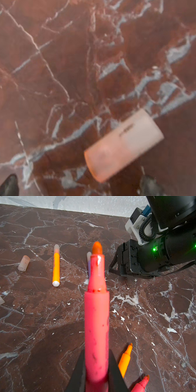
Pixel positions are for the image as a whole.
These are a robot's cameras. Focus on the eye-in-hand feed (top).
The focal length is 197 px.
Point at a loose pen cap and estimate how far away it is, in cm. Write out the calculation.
Location: (123, 144)
Edge pixels: (89, 169), (154, 121)
Apparent size = sqrt((154 - 89)^2 + (169 - 121)^2) = 81 px
True size ≈ 3.9 cm
Distance from the camera = focal length * true size / apparent size = 197 * 3.9 / 81 = 9.5 cm
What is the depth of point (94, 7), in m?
0.110
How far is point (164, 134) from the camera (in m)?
0.098
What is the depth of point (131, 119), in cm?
9.6
